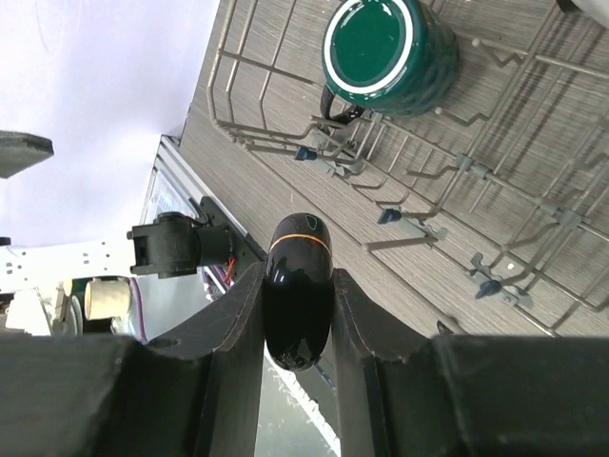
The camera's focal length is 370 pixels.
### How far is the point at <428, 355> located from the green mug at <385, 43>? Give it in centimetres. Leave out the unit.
26.4

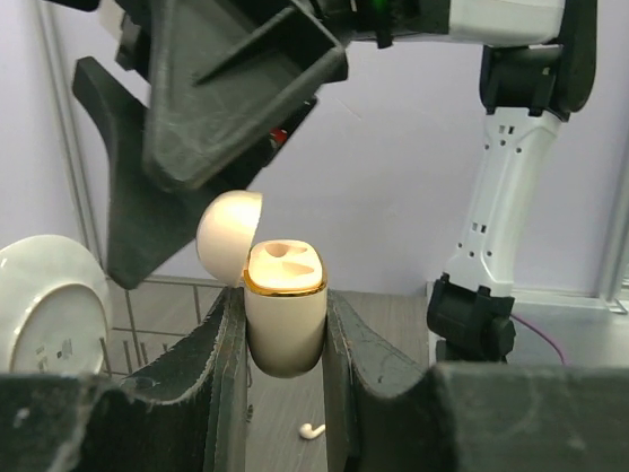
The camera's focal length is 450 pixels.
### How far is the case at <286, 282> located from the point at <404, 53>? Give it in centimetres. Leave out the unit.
69.2

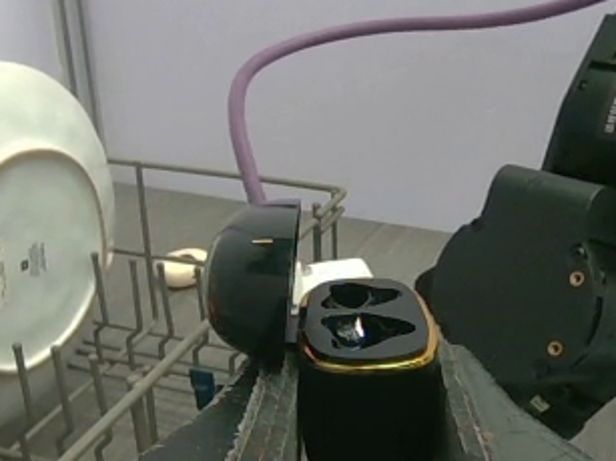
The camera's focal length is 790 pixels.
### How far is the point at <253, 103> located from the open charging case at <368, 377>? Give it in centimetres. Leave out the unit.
82.7

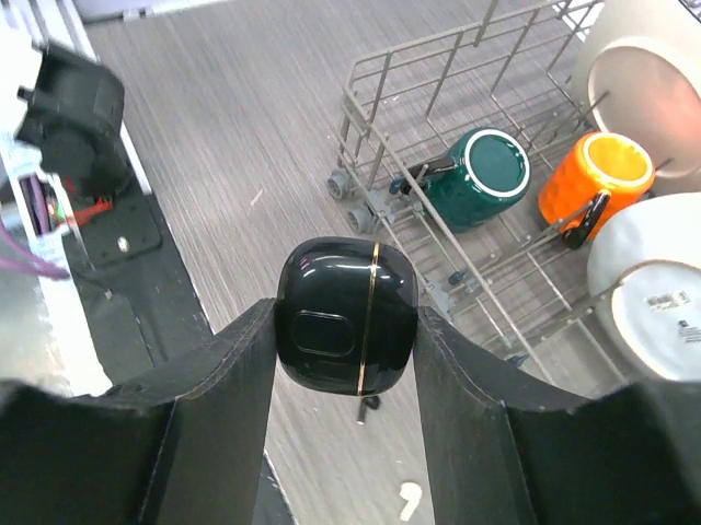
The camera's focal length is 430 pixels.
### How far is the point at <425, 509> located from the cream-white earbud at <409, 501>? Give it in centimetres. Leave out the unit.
1.9

